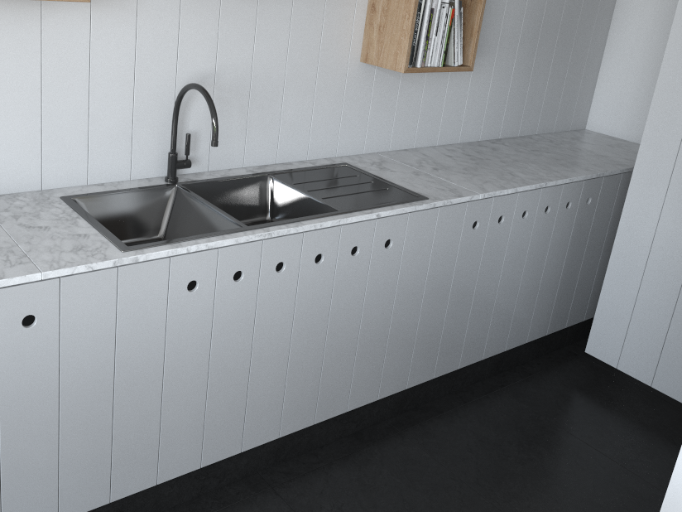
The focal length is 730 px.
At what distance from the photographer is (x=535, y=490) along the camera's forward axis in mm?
2676

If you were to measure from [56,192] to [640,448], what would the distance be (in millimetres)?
2366

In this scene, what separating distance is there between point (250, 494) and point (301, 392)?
36 cm

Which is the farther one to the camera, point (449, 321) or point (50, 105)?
point (449, 321)

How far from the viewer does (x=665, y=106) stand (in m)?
2.95

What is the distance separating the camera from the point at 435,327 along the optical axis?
2.89 metres

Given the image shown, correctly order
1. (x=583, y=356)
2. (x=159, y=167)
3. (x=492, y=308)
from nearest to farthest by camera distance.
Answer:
(x=159, y=167) < (x=492, y=308) < (x=583, y=356)

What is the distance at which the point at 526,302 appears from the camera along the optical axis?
3275 mm

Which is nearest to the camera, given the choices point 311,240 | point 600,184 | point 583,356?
point 311,240

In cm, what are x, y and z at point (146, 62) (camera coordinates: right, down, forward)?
(-63, -62, 228)

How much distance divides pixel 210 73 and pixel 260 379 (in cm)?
104

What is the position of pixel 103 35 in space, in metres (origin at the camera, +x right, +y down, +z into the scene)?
(-0.73, -0.68, 2.15)

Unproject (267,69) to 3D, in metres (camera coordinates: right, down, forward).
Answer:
(-0.27, -0.68, 2.60)

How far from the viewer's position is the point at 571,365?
352 centimetres

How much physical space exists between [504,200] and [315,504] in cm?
131

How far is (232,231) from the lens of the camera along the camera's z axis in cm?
210

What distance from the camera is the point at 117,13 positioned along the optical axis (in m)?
2.15

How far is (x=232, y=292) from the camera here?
2.14 meters

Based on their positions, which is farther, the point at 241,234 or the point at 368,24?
the point at 368,24

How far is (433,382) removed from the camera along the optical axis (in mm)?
3035

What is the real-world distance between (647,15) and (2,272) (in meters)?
3.42

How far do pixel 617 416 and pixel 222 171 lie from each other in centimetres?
191

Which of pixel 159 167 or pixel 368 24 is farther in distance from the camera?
pixel 368 24
